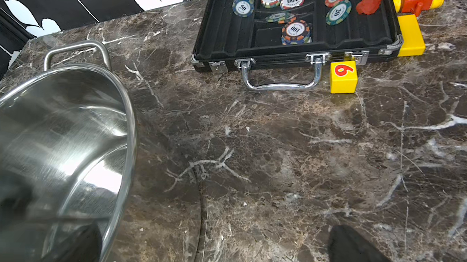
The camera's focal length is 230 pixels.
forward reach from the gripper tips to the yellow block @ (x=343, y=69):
214 mm.
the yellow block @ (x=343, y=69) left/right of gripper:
Right.
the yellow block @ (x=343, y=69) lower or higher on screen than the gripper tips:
Higher.
